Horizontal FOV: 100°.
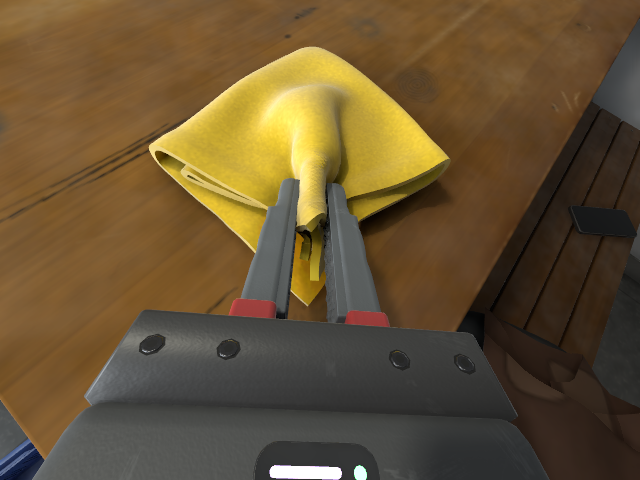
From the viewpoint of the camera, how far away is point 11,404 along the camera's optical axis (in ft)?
0.409

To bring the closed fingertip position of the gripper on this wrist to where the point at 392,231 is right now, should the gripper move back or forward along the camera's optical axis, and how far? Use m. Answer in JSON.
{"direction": "forward", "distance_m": 0.020}

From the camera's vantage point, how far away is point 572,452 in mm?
274

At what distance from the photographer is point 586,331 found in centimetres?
49.9

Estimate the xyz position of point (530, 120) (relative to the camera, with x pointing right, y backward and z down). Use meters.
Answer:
(0.197, -0.250, -0.112)

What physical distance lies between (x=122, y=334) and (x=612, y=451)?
1.530 ft

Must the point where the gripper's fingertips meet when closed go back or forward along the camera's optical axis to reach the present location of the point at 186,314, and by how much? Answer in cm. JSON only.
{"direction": "back", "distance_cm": 10.5}

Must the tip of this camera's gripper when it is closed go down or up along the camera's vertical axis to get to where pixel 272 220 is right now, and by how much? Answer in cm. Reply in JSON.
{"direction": "down", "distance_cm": 2.0}

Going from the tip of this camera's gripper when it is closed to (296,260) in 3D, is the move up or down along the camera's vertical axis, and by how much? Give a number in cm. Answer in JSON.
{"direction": "down", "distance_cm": 4.2}

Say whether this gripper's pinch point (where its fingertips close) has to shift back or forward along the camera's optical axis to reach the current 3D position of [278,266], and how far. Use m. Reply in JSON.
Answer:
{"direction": "back", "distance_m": 0.073}

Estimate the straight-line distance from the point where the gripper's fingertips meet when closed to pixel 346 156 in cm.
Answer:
3.9

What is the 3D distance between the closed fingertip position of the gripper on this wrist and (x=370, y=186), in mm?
38

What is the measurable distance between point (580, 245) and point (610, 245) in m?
0.076

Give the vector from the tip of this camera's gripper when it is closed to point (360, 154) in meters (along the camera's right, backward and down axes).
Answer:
(0.033, -0.018, -0.030)

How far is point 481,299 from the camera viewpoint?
0.498 metres

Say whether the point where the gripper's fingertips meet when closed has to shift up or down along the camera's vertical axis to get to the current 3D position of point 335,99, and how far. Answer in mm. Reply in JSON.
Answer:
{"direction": "up", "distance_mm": 68}

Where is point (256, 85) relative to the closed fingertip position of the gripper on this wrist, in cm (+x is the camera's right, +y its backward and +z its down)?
(-4.1, -2.6, -8.2)

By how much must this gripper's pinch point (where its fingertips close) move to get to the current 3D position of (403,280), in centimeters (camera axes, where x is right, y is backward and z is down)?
(5.9, -0.7, 5.5)

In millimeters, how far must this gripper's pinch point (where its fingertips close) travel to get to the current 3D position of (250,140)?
56

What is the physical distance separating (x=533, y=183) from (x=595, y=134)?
0.802 metres
